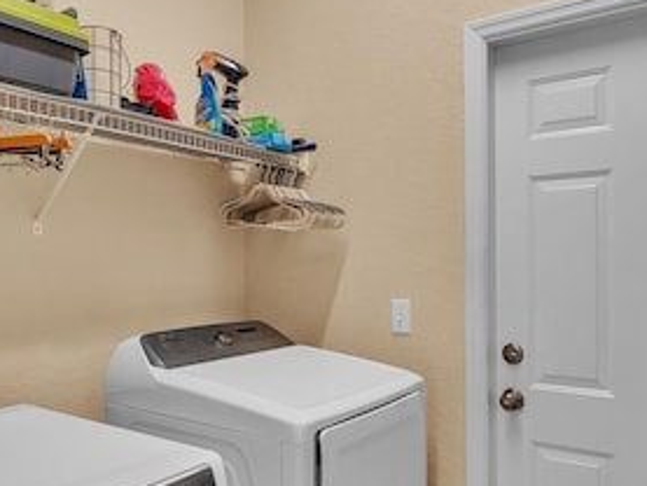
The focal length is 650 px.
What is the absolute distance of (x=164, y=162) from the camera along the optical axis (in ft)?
7.14

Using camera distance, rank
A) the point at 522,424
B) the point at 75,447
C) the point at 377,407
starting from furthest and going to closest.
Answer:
the point at 522,424
the point at 377,407
the point at 75,447

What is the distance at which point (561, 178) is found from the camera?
2033 mm

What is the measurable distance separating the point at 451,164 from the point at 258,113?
0.83m

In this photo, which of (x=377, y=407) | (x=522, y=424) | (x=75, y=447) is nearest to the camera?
(x=75, y=447)

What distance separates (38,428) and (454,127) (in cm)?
150

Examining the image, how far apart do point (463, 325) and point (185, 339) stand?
2.87 ft

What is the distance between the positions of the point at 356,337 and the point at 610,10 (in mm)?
1254

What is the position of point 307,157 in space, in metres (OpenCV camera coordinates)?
(-0.07, -0.31, 2.40)

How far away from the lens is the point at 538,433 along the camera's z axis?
204cm

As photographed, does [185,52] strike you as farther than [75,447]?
Yes

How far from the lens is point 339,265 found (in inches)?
92.3

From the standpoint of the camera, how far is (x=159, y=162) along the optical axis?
2.16m

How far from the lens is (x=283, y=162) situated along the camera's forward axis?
91.2 inches

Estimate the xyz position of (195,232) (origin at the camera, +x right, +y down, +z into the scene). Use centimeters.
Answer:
(-47, -3, 231)

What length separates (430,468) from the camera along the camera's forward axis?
213 cm

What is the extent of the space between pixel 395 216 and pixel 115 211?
922mm

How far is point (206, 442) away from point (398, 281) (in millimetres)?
942

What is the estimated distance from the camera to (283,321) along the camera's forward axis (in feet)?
8.07

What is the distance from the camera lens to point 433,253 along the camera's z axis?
217cm

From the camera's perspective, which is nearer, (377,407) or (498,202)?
(377,407)

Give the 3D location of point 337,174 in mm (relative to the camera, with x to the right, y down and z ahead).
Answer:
(42, -242, 2358)

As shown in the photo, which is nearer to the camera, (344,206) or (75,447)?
(75,447)
